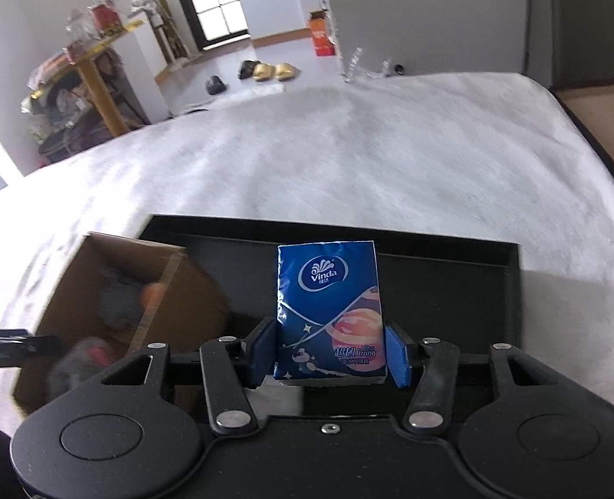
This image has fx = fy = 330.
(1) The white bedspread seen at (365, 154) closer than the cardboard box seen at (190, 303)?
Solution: No
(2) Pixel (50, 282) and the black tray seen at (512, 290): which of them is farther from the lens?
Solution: pixel (50, 282)
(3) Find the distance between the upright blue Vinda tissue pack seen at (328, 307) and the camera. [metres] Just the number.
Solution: 0.137
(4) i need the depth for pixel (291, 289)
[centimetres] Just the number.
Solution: 14.3
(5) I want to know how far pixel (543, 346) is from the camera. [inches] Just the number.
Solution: 7.6
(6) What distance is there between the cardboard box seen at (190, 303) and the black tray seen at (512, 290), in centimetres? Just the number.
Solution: 24.0
